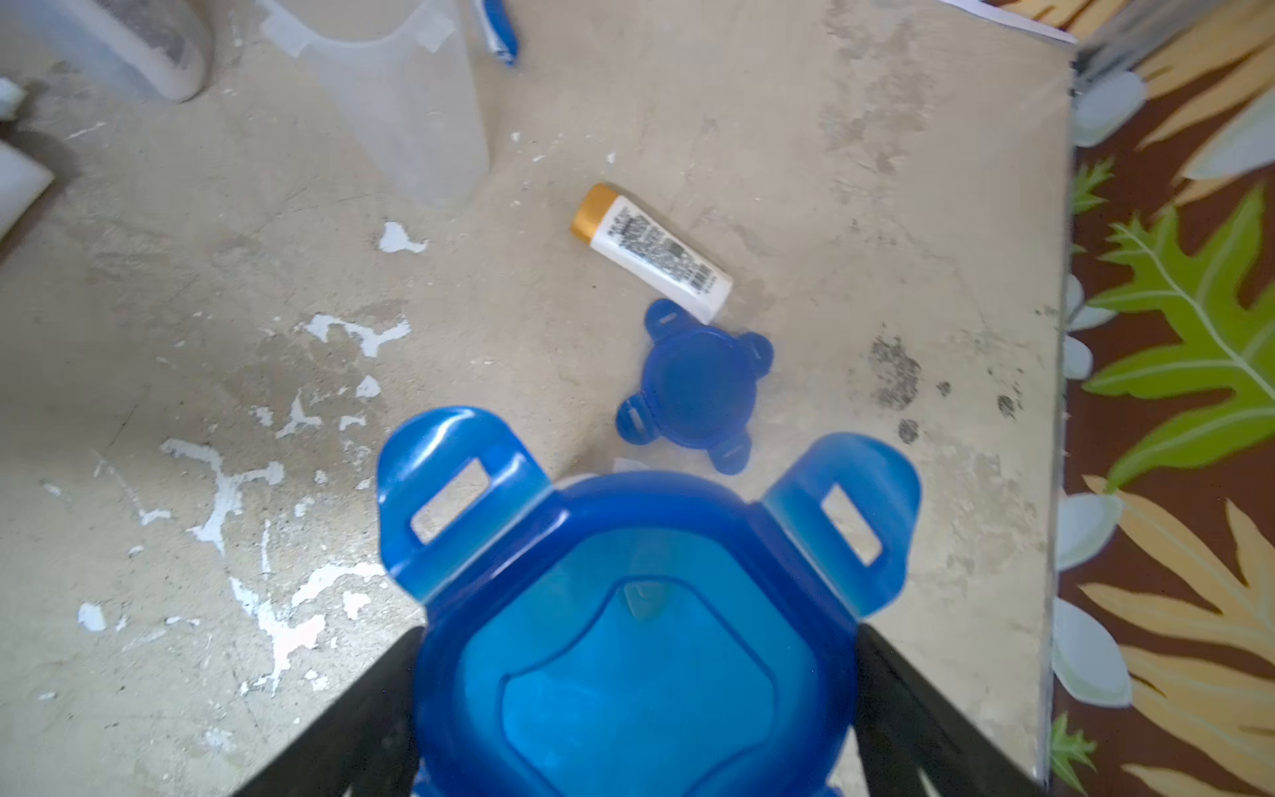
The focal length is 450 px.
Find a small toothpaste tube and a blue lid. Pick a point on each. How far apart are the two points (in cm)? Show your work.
Small toothpaste tube: pixel (613, 225), depth ≈ 31.1 cm
Blue lid: pixel (692, 402), depth ≈ 32.7 cm
Offset in the image plane ≈ 12.8 cm
Depth offset = 32.7 - 31.1 = 1.6 cm
Total distance = √(offset in the image plane² + depth offset²) = √(12.8² + 1.6²) = 12.9 cm
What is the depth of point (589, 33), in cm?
35.1
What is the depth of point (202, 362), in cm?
28.3
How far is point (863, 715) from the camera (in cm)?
8.7
